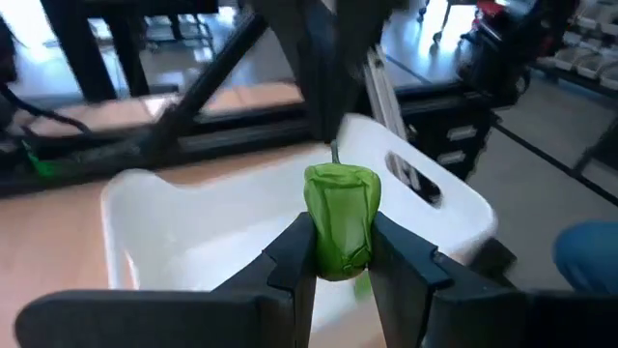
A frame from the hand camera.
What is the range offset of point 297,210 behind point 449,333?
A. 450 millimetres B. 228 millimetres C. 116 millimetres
B.

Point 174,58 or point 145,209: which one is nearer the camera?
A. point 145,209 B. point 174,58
A.

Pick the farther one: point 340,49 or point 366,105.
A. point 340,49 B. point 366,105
B.

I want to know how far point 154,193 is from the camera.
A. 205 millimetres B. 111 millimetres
A.

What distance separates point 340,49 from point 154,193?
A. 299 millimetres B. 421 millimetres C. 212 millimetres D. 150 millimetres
D.

